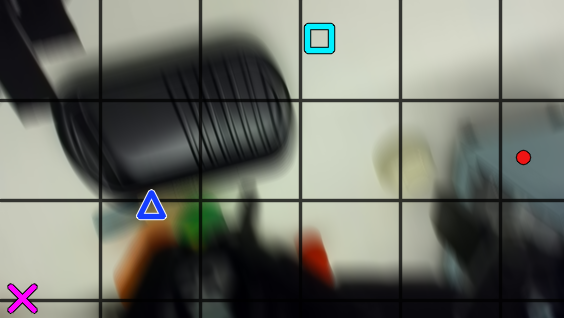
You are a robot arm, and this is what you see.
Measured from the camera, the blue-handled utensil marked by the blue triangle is 17.0 in away.
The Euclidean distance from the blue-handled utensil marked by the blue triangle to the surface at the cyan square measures 11.8 in.
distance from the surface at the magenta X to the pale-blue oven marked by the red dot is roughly 28.1 in
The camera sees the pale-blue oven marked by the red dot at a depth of 14.7 in.
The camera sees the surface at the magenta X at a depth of 19.2 in.
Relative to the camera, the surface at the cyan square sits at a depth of 14.5 in.
